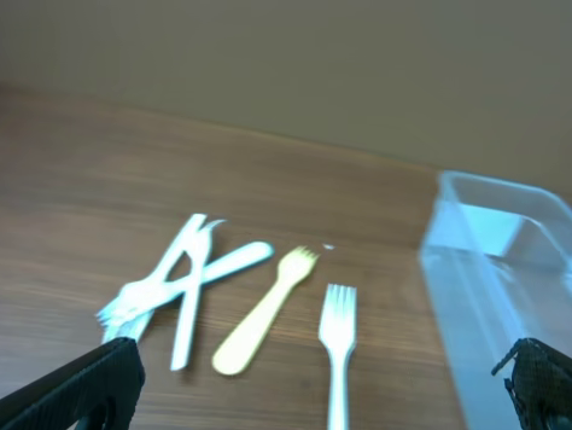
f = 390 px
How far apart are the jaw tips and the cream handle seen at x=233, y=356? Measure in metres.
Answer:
The gap is 0.210 metres.
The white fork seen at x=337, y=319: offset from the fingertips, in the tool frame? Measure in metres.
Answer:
Measured from the fingertips in the tool frame, the white fork seen at x=337, y=319 lies 0.007 metres to the right, 0.152 metres down and 0.191 metres forward.
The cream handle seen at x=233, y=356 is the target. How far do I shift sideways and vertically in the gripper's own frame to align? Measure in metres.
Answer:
It's 0.069 metres to the left and 0.142 metres down in the gripper's frame.
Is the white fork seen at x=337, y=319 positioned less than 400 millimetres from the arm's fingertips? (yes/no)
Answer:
yes
